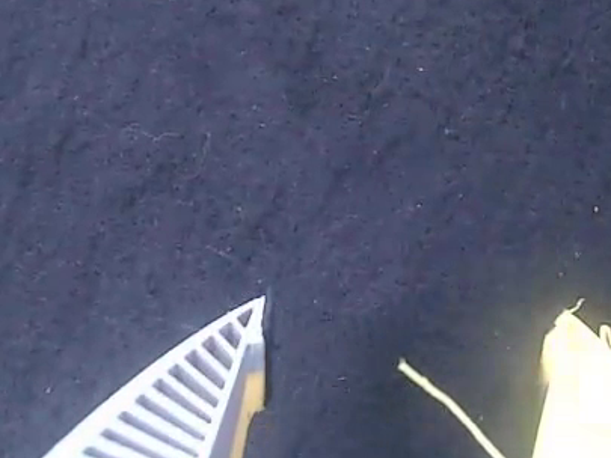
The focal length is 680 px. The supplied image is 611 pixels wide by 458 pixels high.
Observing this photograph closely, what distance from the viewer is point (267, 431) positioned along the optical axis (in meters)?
0.16

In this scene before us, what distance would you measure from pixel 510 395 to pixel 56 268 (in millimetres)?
114

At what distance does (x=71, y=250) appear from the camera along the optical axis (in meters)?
0.17

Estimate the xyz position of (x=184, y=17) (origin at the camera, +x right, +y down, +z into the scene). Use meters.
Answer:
(-0.032, -0.057, 0.186)

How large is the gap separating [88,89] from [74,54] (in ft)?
0.04

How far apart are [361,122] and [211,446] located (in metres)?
0.11

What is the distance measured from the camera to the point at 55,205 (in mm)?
176

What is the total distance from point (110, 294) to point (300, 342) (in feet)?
0.16

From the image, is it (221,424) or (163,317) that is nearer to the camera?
(221,424)

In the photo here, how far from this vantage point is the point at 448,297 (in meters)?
0.17

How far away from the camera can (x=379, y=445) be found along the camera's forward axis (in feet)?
0.52

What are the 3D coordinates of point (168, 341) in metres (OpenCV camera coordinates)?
(-0.033, 0.027, 0.167)

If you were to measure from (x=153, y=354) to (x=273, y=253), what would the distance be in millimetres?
37

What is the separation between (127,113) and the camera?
180 millimetres

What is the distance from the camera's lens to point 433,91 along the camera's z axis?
0.579 ft

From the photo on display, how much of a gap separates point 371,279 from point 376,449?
4.0cm

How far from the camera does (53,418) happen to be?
0.17 meters

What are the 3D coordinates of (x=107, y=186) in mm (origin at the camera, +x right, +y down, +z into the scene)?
(-50, -11, 176)

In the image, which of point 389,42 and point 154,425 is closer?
point 154,425

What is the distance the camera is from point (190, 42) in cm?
18.4
